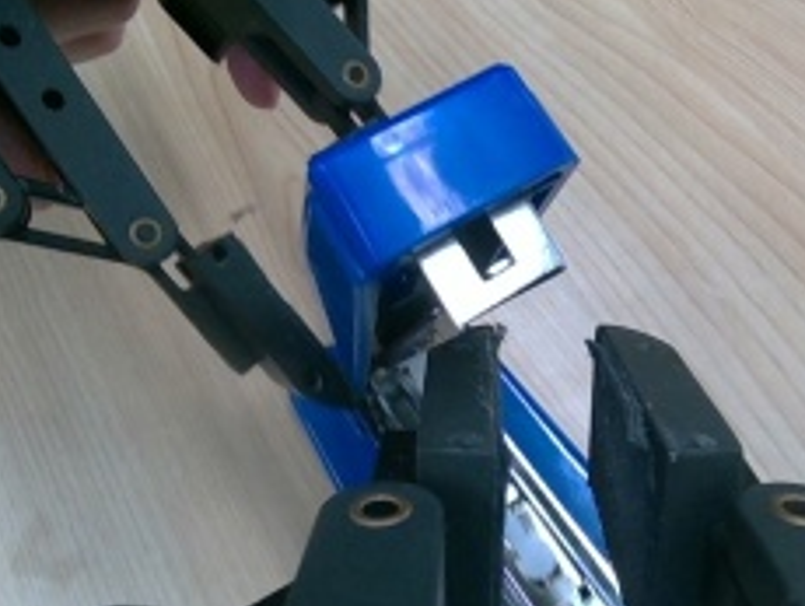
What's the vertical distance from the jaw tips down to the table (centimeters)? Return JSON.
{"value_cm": 7.9}
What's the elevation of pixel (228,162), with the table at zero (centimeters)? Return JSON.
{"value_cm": 0.0}
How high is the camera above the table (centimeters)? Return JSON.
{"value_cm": 18.2}
